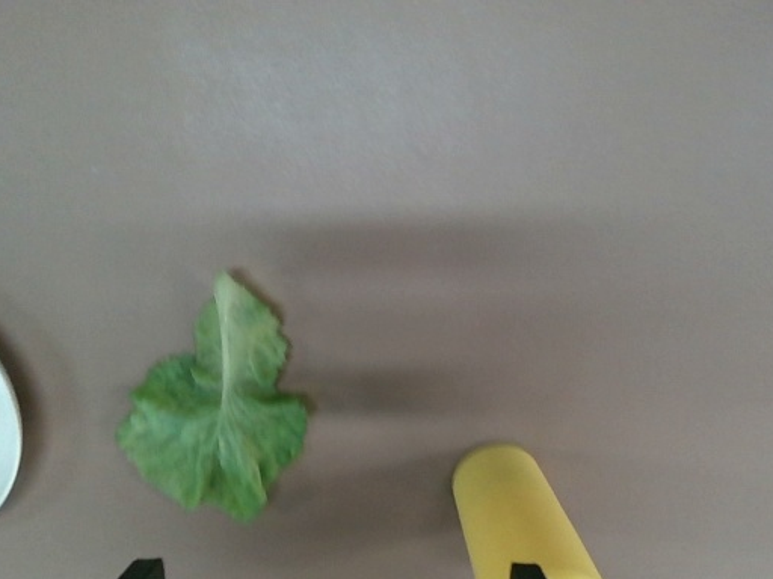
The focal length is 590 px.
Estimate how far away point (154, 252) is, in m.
0.37
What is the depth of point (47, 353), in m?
0.39
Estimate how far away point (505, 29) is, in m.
0.33
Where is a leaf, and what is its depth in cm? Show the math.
Location: (216, 424)
Endpoints: (163, 358), (297, 457)
Span in pixels = sqrt((297 - 163)^2 + (457 - 358)^2) = 167 px
Real span: about 11.2 cm
Distance from the camera = focal length * real span / span in pixels = 590 * 11.2 / 167 = 39.6 cm
